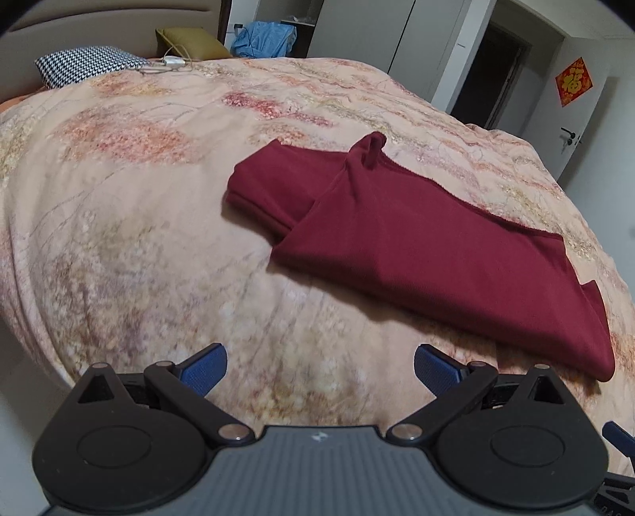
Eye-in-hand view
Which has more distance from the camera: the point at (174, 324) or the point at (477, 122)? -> The point at (477, 122).
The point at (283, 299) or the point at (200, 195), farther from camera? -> The point at (200, 195).
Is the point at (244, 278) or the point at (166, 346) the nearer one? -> The point at (166, 346).
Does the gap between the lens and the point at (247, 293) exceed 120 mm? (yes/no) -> Yes.
